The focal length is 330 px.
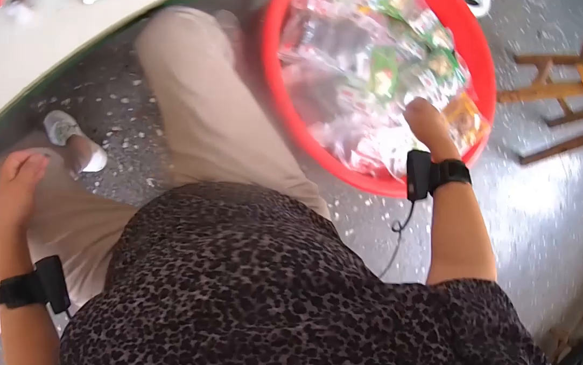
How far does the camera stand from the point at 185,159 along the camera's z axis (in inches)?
16.74

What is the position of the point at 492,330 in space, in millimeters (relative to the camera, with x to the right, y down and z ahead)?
(122, 85, 155)

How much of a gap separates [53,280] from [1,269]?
0.233ft

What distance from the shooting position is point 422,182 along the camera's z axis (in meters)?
0.431

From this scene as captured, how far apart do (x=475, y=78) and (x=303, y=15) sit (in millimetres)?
500

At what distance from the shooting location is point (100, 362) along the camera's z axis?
0.554ft

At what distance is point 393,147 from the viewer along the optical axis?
0.743 m

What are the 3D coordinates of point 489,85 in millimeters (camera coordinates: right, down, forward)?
(560, -269, 771)

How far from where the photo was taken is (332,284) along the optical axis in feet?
0.662

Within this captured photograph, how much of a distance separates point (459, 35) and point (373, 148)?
1.466 ft

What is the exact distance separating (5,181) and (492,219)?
4.396ft

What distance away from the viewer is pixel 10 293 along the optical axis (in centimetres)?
26.4

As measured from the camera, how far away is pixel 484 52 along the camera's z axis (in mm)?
751

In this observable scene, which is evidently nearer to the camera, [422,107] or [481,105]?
[422,107]

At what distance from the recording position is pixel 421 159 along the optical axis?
434mm

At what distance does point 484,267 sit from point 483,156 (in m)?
0.821

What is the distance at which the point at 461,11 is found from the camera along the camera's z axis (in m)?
0.730

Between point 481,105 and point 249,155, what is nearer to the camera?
point 249,155

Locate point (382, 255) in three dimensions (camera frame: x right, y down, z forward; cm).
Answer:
(27.6, 21.3, 94.2)

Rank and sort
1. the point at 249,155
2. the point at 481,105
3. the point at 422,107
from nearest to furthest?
the point at 249,155 < the point at 422,107 < the point at 481,105

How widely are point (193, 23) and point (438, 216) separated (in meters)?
0.411

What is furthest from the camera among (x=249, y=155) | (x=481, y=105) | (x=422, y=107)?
(x=481, y=105)

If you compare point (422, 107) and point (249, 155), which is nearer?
point (249, 155)
